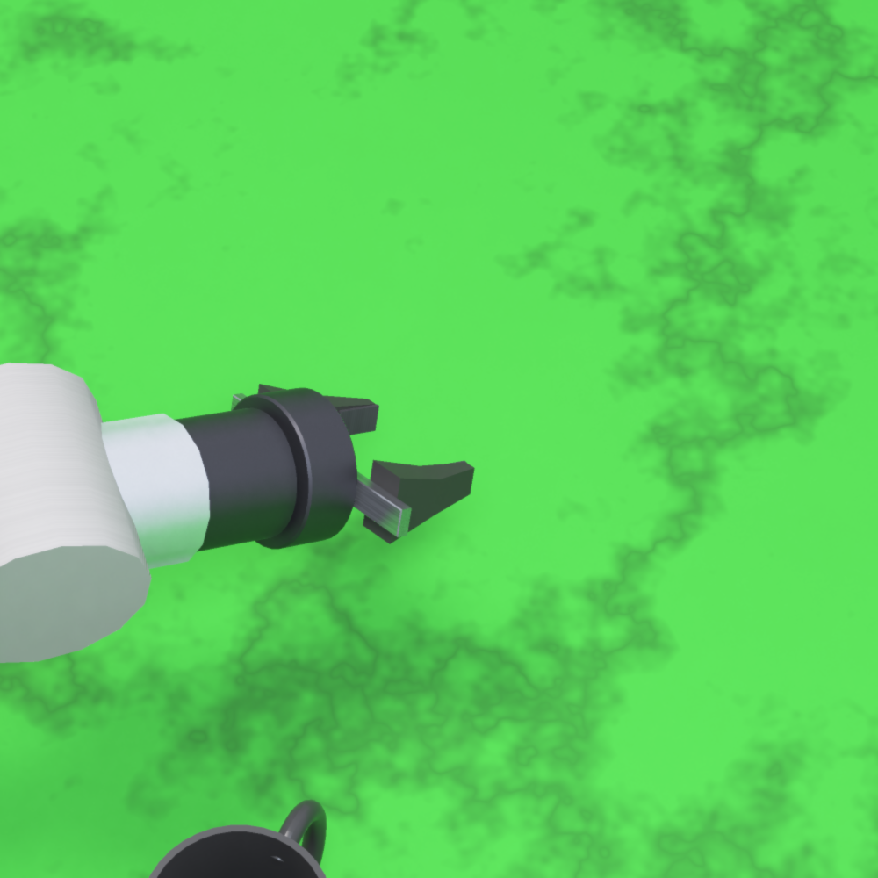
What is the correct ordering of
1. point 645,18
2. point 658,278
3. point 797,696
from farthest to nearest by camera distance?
point 645,18
point 658,278
point 797,696

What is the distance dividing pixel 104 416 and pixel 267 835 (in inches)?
12.40

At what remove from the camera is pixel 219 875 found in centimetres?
120.8

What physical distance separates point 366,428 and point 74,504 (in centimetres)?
21.9

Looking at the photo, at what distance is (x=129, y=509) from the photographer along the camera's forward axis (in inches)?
45.80

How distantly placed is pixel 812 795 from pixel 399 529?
0.244 meters

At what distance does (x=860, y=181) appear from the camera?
1512 millimetres

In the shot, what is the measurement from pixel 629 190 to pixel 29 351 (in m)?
0.324

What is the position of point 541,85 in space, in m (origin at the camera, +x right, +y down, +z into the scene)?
(0.055, -0.190, 1.544)

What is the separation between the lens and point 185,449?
1185 millimetres

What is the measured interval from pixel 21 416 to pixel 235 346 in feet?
1.014

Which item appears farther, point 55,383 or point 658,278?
point 658,278

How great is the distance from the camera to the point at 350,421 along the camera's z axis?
1.307 meters

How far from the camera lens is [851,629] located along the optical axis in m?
1.362

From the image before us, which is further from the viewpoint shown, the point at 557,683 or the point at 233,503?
the point at 557,683

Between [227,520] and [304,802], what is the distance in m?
0.123

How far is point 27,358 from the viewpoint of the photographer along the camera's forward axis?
1439 millimetres

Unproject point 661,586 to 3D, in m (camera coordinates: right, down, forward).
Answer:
(0.106, 0.070, 1.373)

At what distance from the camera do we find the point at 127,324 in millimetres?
1451

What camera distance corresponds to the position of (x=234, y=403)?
1.299m

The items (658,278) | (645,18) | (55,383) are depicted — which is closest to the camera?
(55,383)

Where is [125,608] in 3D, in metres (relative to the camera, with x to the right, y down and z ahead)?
(-0.127, 0.068, 1.165)
